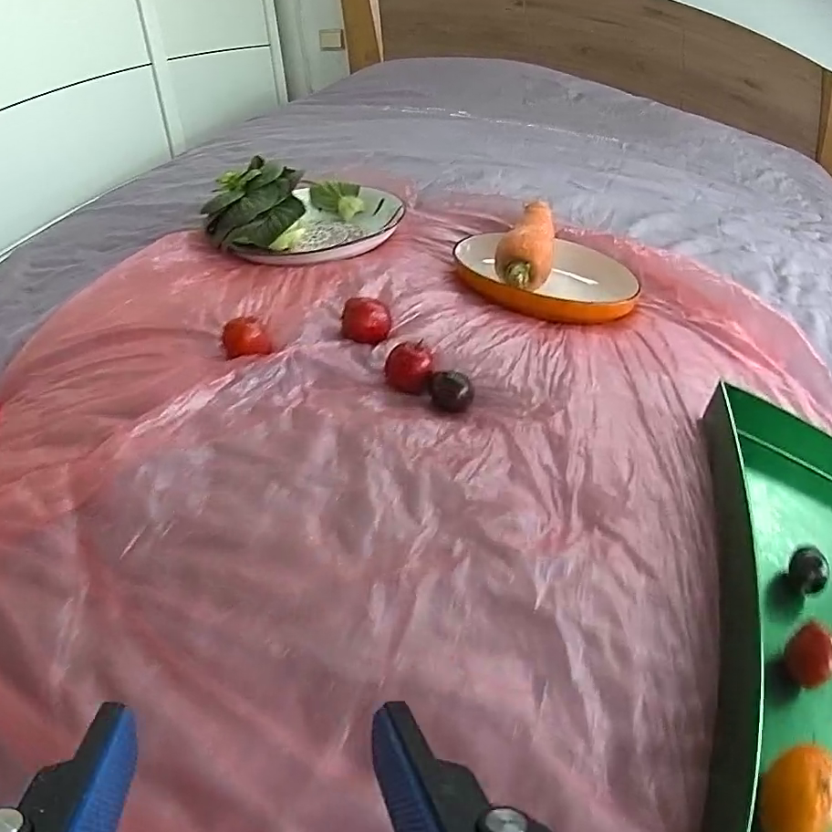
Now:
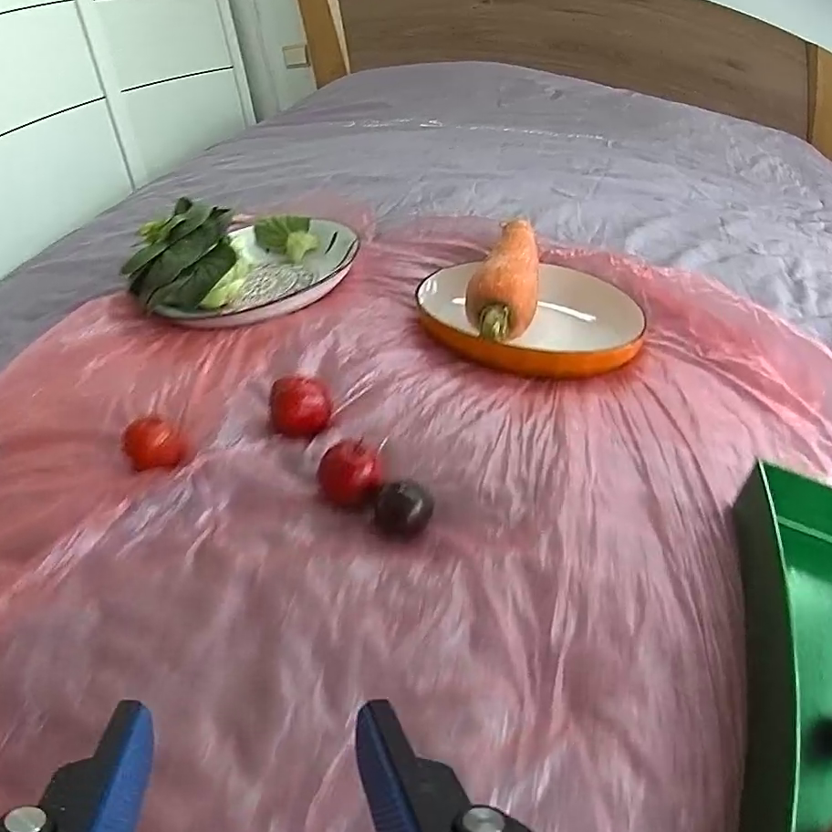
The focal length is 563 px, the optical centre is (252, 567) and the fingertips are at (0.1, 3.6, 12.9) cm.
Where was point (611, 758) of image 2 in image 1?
[619, 556]
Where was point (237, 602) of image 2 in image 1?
[330, 445]
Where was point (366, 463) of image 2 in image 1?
[424, 357]
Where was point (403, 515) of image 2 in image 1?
[454, 393]
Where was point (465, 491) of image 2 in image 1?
[497, 386]
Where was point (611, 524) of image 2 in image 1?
[608, 414]
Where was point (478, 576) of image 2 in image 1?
[511, 436]
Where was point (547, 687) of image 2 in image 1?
[567, 508]
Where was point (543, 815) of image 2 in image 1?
[573, 587]
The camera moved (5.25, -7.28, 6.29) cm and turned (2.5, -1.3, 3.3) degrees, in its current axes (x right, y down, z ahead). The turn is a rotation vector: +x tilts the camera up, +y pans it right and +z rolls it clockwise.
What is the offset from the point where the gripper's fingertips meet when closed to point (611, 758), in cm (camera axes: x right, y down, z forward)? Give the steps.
Same point in image 1: (619, 556)
Lens distortion: too large to triangulate
Depth by eye ≈ 16.2 cm
Right of the camera ≈ 12.8 cm
Down from the camera ≈ 6.8 cm
From the fingertips = (right, down, depth) − fingertips = (12.8, 6.8, 16.2) − (0.1, 3.6, 12.9) = (12.7, 3.2, 3.3) cm
Would the fingertips close on that exact spot? no
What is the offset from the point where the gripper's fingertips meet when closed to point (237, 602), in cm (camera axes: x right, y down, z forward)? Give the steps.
Same point in image 1: (330, 445)
Lens distortion: small
Corrected for the turn = (330, 445) rotated by (-2.5, 1.3, -3.3) degrees = (336, 466)
Parallax in y = 466 − 602 = -136 px
Pixels from centre = 466 − 567 = -101 px
Depth = (focal length × move down − pixels from centre × move ahead) ÷ parallax = (563 × (-7.28) − (-101) × 6.29) ÷ (-136) = (-4098.64 − (-635.29)) ÷ (-136) = -3463.35 ÷ (-136) = 25.5 cm
Right of the camera = (x − centre x) × depth ÷ focal length = (237 − 252) × 25.5 ÷ 563 = -0.7 cm
Down from the camera = (y − centre y) × depth ÷ focal length = (602 − 567) × 25.5 ÷ 563 = 1.6 cm
From the fingertips = (right, down, depth) − fingertips = (-0.7, 1.6, 25.5) − (0.1, 3.6, 12.9) = (-0.8, -2.0, 12.6) cm
Would the fingertips close on that exact spot? no
